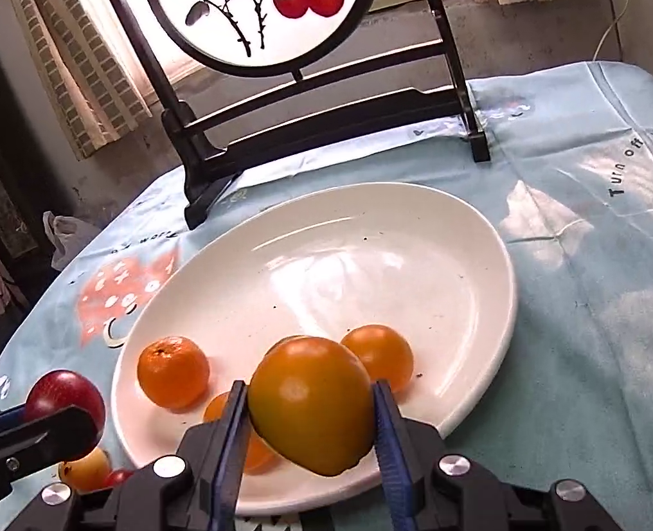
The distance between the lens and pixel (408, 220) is 11in.
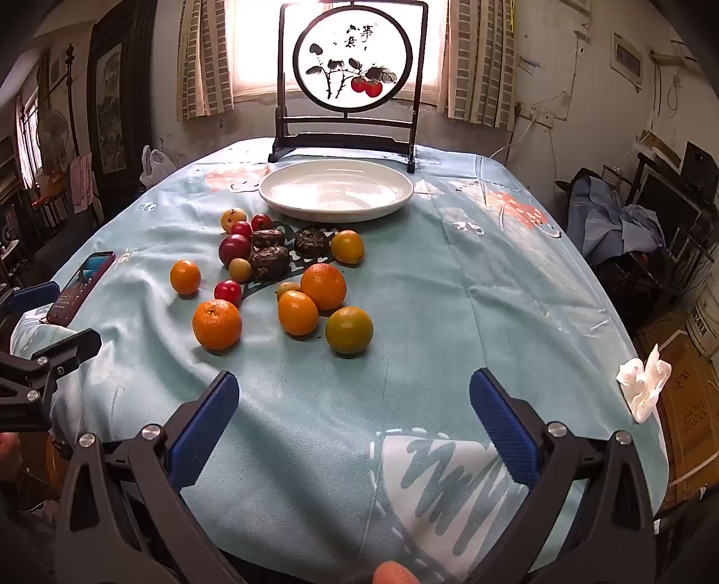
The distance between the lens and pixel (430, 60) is 34in.
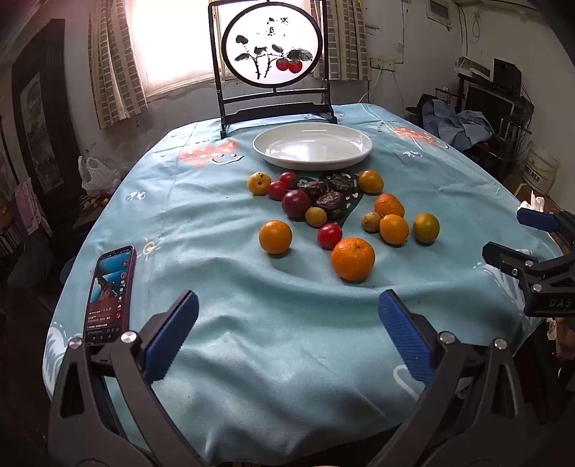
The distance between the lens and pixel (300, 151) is 18in.
